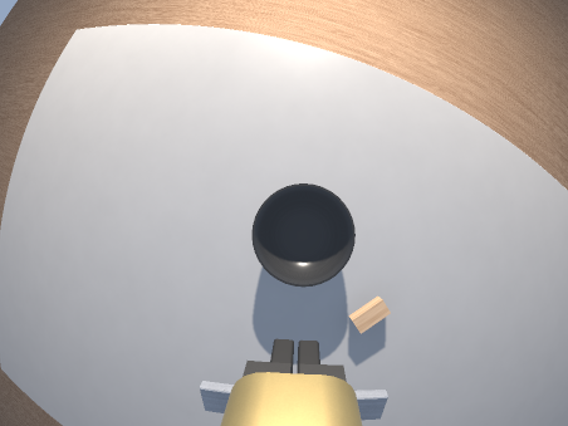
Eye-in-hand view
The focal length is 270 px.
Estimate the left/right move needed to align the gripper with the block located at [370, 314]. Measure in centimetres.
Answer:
Roughly 10.3 cm right.
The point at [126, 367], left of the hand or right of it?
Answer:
Left, no doubt.
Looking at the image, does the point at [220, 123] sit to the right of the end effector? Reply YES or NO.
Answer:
NO
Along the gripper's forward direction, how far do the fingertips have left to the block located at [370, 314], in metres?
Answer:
Roughly 0.212 m.
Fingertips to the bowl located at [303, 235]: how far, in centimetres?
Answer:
Around 25.7 cm, I'd say.
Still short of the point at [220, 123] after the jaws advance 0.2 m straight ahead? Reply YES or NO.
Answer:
YES
